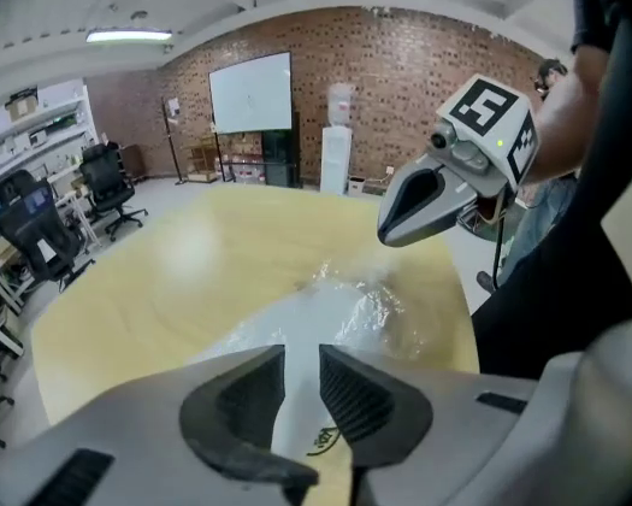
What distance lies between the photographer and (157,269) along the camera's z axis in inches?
8.46

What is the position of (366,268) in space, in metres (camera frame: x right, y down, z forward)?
(0.068, 0.020, 0.240)

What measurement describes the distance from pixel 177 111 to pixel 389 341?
4270 millimetres

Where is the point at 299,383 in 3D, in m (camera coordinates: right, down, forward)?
(-0.013, 0.110, 0.133)

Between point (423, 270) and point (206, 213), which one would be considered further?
point (206, 213)

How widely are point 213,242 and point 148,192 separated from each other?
13.051 ft

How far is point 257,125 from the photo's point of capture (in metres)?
1.887

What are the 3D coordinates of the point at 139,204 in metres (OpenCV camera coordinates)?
(-2.888, -0.840, 2.169)

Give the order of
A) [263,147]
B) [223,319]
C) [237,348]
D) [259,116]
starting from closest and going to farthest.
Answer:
[237,348], [223,319], [259,116], [263,147]

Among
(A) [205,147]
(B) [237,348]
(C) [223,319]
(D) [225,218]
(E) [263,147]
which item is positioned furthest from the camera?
(A) [205,147]

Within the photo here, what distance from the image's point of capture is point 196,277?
0.692 feet

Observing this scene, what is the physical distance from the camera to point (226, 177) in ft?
8.580

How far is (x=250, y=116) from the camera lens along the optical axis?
1.823 meters

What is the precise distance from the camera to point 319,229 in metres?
0.313

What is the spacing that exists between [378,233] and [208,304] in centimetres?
20.6

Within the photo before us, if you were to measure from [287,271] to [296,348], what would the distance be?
0.103 metres

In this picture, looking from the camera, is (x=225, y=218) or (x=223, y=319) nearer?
(x=223, y=319)

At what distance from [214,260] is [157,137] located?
4.723m

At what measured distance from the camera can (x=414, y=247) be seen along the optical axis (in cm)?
28.3

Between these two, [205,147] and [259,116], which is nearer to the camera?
[259,116]

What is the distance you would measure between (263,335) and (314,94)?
269.6 centimetres

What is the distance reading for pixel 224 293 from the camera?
19.6 centimetres

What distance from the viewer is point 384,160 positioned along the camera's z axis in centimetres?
217.0
